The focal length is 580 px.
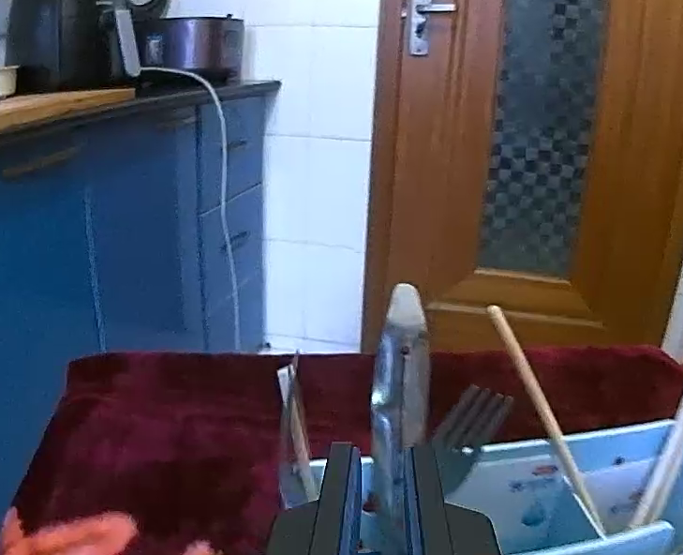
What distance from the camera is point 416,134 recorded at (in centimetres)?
140.6

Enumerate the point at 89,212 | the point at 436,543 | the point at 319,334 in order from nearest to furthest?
the point at 436,543 → the point at 89,212 → the point at 319,334

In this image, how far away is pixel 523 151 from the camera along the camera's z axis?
137.2cm

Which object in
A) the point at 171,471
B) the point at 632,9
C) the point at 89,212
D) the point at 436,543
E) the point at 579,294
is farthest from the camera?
the point at 579,294

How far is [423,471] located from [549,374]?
1.406ft

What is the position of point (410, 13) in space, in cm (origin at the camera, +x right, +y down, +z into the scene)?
(15.9, -64.5, 130.3)

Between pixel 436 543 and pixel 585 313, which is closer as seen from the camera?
pixel 436 543

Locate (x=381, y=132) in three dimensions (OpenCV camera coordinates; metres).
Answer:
(0.098, -0.365, 1.428)

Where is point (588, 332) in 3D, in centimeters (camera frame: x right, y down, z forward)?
(67.6, 14.6, 147.9)

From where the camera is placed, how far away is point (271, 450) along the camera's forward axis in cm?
38.9

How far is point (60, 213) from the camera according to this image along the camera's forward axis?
75.1cm

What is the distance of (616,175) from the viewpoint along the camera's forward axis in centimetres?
133.3

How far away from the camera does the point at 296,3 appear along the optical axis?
1.376 m

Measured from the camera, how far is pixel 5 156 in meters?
0.618

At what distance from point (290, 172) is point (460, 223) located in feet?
1.547

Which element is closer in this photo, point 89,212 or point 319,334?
point 89,212

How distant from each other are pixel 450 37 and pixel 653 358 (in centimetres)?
102.8

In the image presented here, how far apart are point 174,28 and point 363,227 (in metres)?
0.716

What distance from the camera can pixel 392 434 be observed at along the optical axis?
0.224 metres

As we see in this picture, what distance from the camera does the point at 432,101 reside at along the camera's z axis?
4.492 ft

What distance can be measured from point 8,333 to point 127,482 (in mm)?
441

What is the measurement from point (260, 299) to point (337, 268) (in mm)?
243

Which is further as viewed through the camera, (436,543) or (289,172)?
(289,172)
